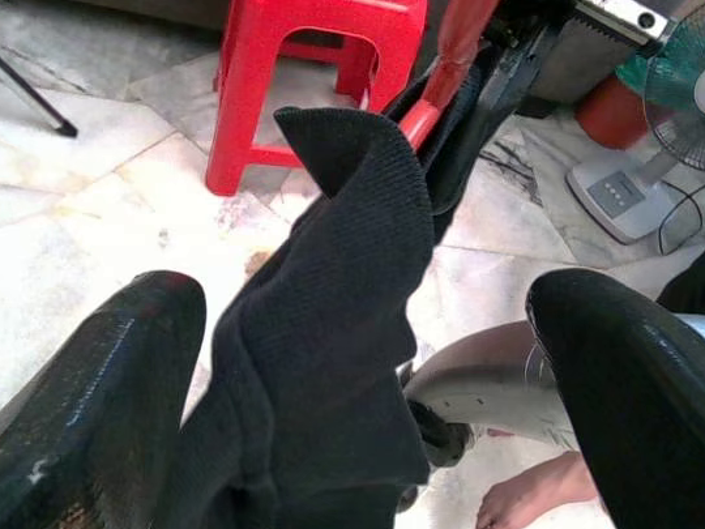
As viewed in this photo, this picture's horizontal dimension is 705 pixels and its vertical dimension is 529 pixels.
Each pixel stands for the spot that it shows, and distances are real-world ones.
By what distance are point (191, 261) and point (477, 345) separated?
0.656 m

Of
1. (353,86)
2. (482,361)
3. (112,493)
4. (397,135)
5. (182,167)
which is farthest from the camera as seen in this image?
(353,86)

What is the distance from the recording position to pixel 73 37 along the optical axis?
44.32 inches

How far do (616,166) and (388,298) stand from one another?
1.511 metres

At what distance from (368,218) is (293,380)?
45mm

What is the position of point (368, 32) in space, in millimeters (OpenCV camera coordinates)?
(25, -364, 825)

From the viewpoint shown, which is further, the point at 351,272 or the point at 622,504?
the point at 351,272

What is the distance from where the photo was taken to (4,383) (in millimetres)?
764

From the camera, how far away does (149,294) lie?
85 mm

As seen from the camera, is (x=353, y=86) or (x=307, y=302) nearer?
(x=307, y=302)

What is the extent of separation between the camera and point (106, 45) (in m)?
1.143

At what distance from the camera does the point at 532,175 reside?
1352mm

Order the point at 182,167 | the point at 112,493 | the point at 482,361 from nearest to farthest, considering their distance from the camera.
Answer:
the point at 112,493 < the point at 482,361 < the point at 182,167

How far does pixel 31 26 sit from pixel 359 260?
131.0 cm

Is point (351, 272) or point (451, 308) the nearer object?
point (351, 272)

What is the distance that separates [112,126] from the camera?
1.045 meters

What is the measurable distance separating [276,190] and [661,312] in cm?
104.4

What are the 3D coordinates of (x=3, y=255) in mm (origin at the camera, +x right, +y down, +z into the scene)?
(-581, -15, 856)

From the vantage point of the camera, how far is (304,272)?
11.8 centimetres

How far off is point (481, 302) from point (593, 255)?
1.185ft

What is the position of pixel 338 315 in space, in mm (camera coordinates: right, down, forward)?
(-3, 12, 121)

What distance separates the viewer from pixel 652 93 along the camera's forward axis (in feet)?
3.942

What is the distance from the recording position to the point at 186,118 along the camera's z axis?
1110 millimetres
